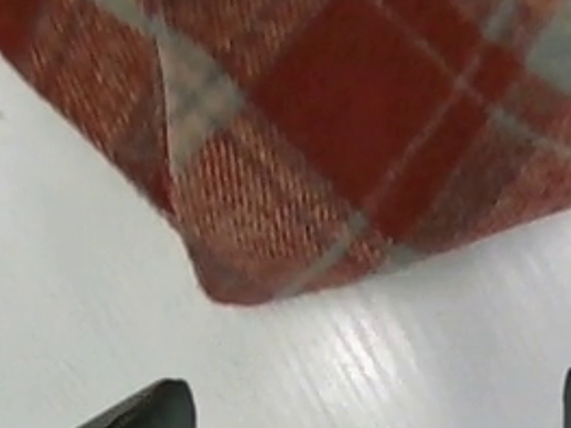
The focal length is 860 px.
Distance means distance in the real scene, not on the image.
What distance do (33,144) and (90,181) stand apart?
0.67 inches

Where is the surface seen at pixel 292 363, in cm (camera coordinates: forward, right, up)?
(23.9, 0.2, -4.2)

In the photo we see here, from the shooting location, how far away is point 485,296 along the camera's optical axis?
0.738ft

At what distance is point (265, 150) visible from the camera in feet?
0.678

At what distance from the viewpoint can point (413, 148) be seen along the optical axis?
196 millimetres

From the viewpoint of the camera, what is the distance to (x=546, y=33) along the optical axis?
0.180 metres

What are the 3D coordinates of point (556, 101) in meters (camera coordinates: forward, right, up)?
(0.183, 0.059, 0.025)

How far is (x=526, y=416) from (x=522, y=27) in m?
0.109

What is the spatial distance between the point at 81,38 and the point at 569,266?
0.136 m

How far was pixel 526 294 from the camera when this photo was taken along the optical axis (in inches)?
8.78

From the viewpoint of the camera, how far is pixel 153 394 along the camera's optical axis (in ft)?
0.442

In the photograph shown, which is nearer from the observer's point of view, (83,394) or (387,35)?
(387,35)

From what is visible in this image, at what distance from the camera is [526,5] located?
0.595 feet

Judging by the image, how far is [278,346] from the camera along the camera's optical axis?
238 millimetres

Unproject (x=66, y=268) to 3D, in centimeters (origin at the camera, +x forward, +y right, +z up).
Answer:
(24.3, -5.9, -1.5)

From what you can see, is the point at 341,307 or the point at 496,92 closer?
the point at 496,92

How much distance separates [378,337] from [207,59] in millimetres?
86

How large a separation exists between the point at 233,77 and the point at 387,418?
0.103m

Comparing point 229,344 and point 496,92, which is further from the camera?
point 229,344

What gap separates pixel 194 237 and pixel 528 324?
91 millimetres

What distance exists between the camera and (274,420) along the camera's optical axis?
0.244 meters
